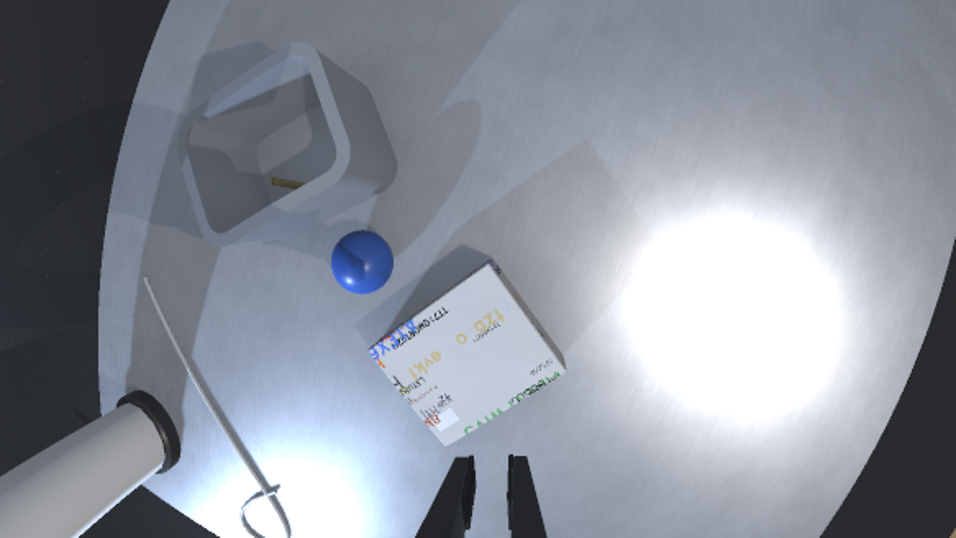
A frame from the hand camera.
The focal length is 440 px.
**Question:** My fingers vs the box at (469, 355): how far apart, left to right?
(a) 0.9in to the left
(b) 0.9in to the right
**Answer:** (a)

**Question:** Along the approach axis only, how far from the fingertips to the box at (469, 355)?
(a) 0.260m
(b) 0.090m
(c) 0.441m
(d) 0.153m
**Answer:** (d)

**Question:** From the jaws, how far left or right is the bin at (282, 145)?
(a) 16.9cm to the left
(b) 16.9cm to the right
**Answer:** (a)

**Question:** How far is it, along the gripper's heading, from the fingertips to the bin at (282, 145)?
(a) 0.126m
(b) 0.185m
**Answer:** (b)

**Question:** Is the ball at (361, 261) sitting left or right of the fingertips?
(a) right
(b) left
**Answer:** (b)

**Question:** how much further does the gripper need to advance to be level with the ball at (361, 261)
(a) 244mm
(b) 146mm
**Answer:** (b)

